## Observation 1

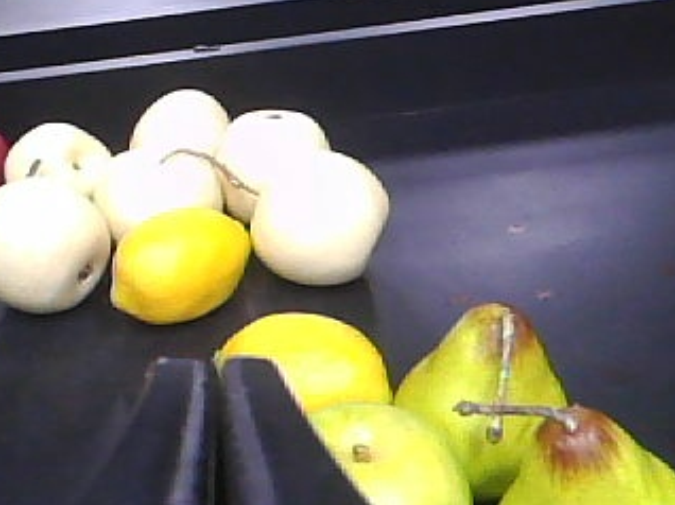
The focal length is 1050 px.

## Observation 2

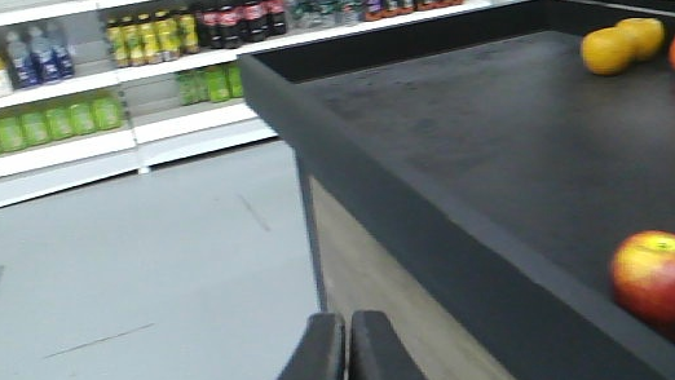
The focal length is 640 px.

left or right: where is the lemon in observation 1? left
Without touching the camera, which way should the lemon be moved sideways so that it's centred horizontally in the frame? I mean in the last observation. left
